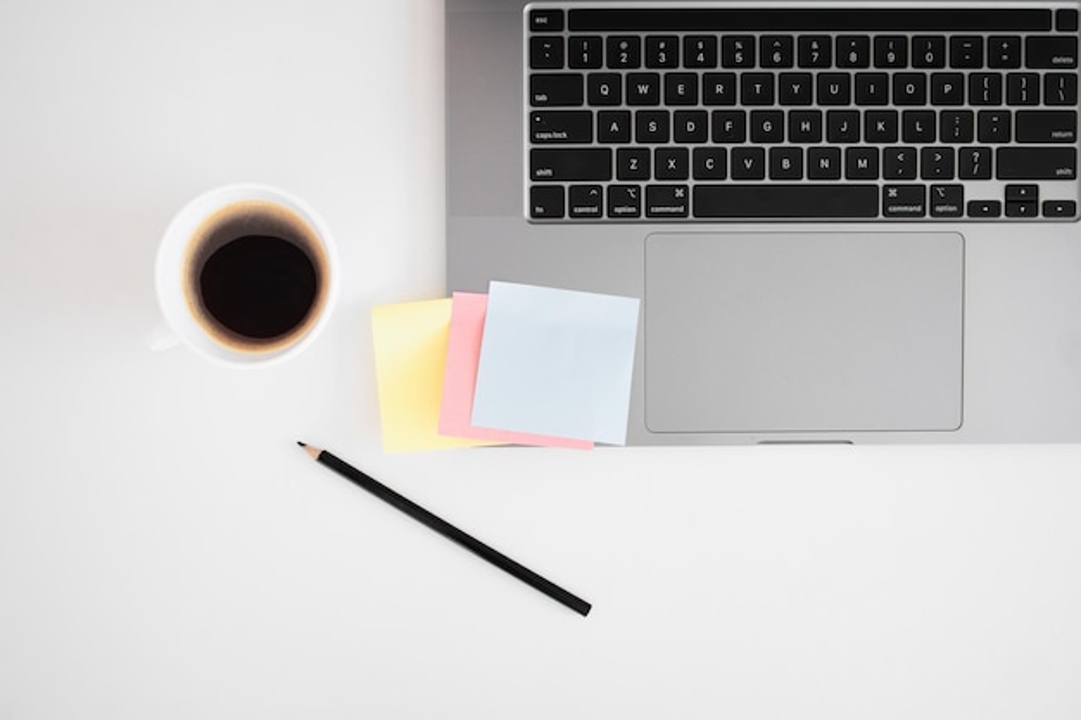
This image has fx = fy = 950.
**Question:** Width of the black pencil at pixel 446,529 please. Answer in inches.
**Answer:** 0.2 inches

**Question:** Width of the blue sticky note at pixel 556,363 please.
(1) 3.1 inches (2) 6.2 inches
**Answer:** 1

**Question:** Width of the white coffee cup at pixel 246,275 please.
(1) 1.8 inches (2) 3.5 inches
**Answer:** 2

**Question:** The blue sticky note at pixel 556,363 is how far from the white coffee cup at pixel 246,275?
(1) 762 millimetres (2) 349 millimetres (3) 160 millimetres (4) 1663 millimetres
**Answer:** 3

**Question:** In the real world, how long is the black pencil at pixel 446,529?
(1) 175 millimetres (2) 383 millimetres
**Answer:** 1

